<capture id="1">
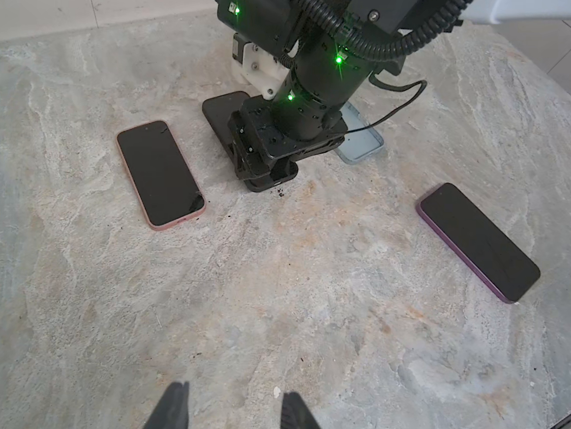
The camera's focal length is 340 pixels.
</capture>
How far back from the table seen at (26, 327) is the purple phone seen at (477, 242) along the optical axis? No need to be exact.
17 cm
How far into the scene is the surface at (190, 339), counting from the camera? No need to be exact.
34 cm
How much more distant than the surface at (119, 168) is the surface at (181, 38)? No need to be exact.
14 cm
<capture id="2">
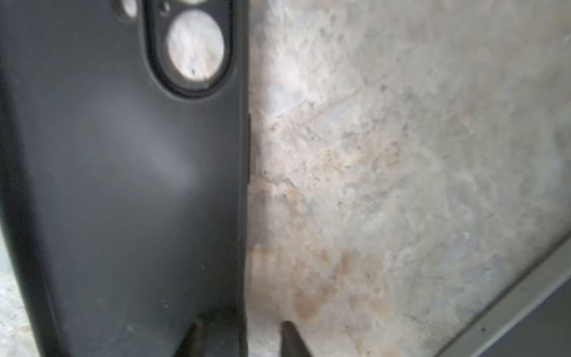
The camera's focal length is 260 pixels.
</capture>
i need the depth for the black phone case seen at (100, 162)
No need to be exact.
7 cm
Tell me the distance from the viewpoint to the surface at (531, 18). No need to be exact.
8 cm
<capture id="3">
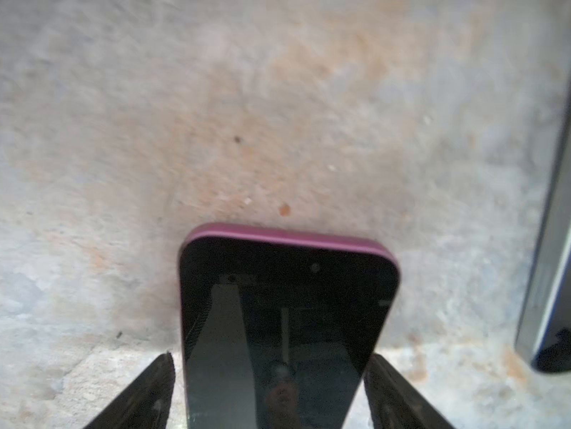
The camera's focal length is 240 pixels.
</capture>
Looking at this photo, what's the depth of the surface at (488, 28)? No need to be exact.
7 cm
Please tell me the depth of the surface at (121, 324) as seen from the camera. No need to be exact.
9 cm
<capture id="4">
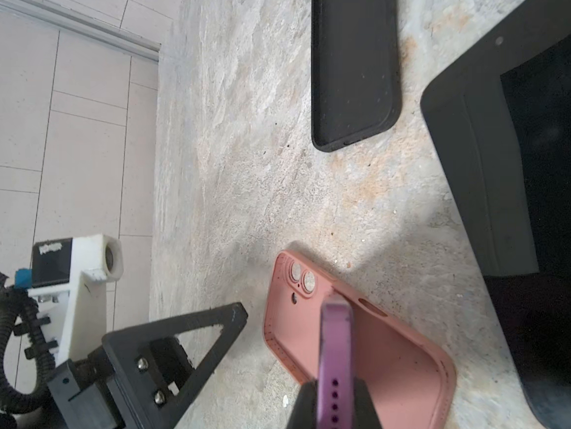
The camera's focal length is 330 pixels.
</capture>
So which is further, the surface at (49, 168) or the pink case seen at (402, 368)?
the surface at (49, 168)
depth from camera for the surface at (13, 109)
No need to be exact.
64 cm
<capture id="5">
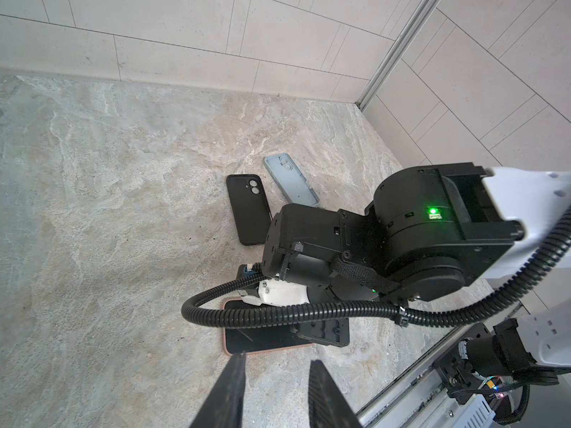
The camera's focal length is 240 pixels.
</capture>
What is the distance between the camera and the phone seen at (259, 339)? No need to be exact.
35 cm
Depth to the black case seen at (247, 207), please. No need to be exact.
47 cm
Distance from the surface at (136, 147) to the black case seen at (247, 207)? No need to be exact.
23 cm
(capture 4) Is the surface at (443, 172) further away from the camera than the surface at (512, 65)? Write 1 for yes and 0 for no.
1
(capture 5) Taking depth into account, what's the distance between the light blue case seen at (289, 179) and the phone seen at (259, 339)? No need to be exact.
33 cm
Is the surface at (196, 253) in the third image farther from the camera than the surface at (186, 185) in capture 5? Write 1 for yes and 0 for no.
0
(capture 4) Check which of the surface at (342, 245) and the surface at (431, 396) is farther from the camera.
the surface at (342, 245)
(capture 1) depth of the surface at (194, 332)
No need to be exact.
34 cm
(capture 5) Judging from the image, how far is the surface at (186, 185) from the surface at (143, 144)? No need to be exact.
12 cm
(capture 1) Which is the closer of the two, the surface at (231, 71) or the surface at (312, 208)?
the surface at (312, 208)
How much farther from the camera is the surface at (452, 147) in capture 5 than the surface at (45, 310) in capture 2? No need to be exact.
67 cm
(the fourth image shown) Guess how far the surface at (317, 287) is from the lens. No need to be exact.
23 cm
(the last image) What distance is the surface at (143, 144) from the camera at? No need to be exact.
45 cm
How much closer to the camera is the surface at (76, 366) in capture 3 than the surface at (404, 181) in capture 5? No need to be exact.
8 cm
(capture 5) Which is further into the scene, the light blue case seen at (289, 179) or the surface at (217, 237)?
the light blue case seen at (289, 179)
